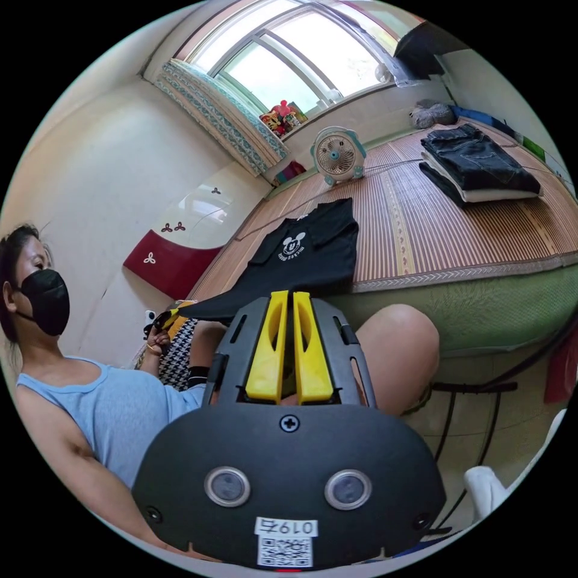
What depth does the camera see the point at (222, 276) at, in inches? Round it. The depth is 68 inches.
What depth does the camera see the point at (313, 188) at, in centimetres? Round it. 162 centimetres.
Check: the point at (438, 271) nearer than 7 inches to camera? No.
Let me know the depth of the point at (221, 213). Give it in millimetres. I'd say 2177 millimetres.
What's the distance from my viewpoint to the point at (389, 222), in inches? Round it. It's about 27 inches away.
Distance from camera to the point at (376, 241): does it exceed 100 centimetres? No.
